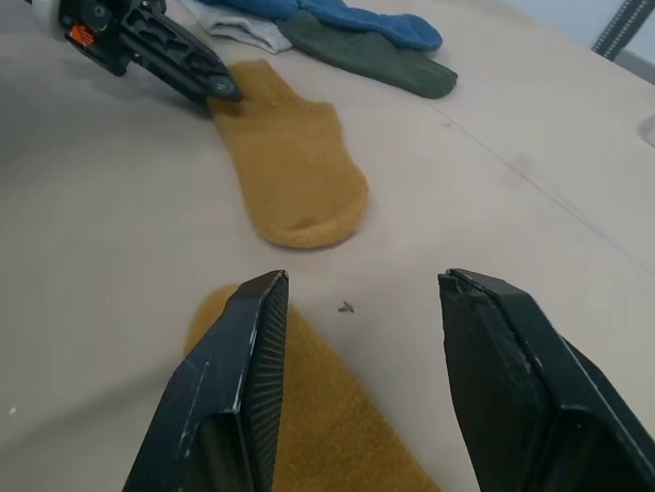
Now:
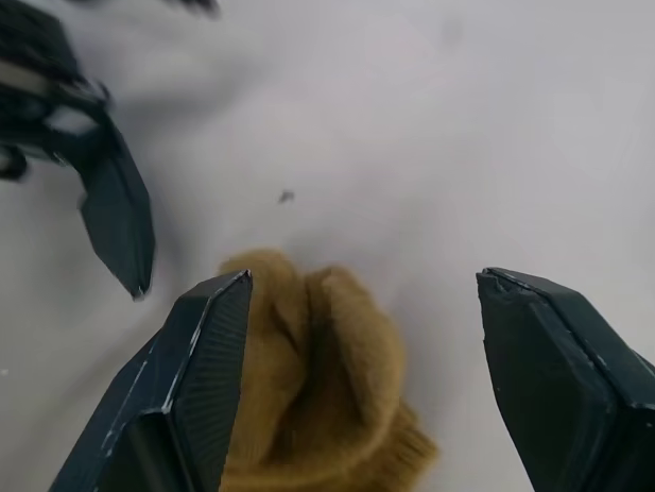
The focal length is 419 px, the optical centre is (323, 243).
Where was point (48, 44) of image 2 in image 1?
moved
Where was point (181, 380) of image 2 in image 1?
on the gripper
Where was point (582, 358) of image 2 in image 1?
on the gripper
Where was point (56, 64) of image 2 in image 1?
moved
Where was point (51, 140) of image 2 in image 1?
moved
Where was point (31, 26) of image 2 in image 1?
moved
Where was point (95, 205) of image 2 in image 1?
moved
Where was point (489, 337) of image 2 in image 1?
on the gripper
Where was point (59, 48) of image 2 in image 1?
moved
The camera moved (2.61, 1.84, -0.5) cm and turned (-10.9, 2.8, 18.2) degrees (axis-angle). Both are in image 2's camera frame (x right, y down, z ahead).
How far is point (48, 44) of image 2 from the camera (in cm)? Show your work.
Match in image 1: it moved, so can't triangulate
Depth by eye ≈ 15.0 cm
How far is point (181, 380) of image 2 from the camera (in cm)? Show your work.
Match in image 1: it moves with the camera, so can't triangulate
Depth by eye ≈ 6.1 cm
